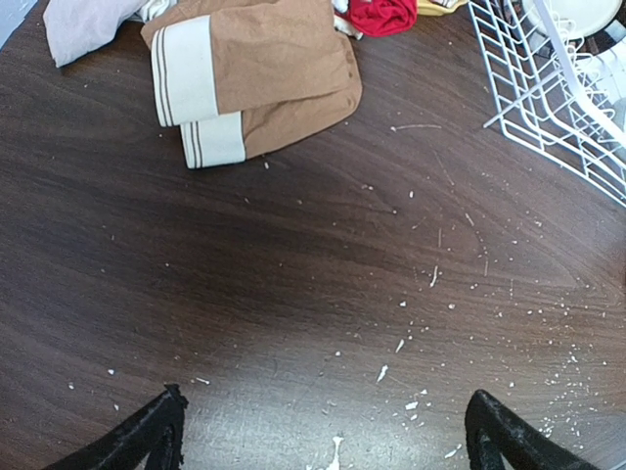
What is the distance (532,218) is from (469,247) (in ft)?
0.338

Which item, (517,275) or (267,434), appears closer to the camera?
(267,434)

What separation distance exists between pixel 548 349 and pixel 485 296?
117 millimetres

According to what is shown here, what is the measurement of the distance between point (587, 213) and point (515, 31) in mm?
259

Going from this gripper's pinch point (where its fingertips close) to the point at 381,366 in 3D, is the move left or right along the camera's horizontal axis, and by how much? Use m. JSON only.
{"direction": "right", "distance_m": 0.040}

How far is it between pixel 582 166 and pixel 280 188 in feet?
1.368

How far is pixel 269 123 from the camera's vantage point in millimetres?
199

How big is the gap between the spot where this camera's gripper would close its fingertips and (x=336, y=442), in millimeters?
127

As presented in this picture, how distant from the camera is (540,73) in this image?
0.340 meters

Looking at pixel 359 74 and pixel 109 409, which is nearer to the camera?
pixel 109 409

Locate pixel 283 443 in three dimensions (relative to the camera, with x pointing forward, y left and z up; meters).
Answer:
(0.182, 0.025, -0.126)

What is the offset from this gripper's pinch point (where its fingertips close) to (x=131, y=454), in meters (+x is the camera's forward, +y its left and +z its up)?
(-0.032, 0.049, 0.000)

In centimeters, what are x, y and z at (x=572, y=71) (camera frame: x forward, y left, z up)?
(16.7, -18.1, 12.4)

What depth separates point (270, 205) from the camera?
20.4 cm

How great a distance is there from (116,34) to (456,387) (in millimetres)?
382

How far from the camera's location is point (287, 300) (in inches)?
7.79

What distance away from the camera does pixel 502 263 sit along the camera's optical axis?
26.2 centimetres

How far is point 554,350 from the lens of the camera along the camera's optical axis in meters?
0.275

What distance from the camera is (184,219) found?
185 millimetres

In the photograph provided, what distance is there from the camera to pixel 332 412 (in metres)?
0.195

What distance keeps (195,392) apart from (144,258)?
0.084 metres

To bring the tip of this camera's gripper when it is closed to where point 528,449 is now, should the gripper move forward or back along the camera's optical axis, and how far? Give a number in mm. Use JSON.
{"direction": "back", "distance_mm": 37}

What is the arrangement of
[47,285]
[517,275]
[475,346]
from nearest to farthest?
[47,285]
[475,346]
[517,275]

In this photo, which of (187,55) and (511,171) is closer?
(187,55)

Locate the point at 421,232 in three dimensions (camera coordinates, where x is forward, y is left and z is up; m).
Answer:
(0.237, -0.073, 0.009)

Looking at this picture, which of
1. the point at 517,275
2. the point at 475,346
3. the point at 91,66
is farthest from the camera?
the point at 517,275

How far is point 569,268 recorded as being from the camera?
11.84 inches
